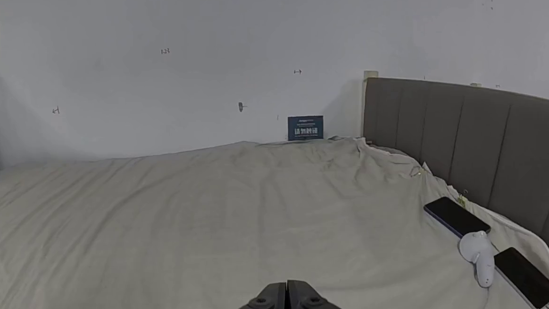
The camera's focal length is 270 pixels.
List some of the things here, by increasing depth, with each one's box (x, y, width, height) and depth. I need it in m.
- white controller: [458, 231, 37, 57], 0.410 m
- black smartphone: [424, 197, 67, 41], 0.562 m
- dark blue sign: [288, 115, 36, 26], 1.293 m

